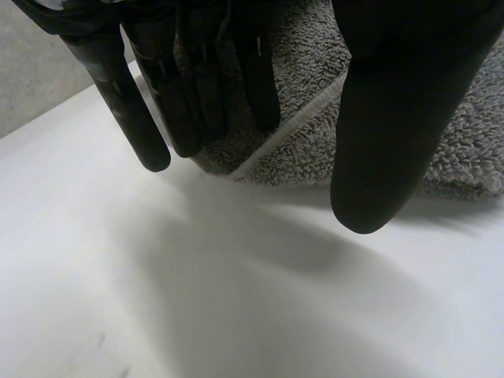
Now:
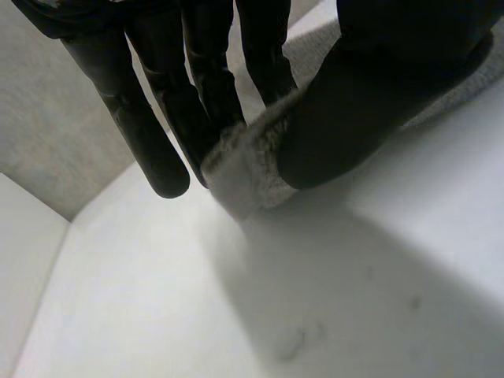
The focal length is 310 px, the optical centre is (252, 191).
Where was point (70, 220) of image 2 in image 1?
out of view
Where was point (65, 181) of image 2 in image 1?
out of view
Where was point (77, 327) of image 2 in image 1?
out of view
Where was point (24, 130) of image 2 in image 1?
out of view
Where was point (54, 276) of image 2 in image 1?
out of view
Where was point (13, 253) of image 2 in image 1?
out of view
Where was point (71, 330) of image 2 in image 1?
out of view
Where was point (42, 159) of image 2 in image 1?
out of view
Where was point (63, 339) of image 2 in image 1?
out of view
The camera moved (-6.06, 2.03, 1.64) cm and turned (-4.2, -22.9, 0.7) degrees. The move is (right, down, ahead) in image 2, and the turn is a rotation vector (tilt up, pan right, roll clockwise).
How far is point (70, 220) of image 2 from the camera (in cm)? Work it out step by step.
In image 1: out of view, so can't triangulate
Depth ≈ 62.9 cm
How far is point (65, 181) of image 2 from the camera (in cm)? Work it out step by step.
In image 1: out of view, so can't triangulate
Depth ≈ 61.0 cm
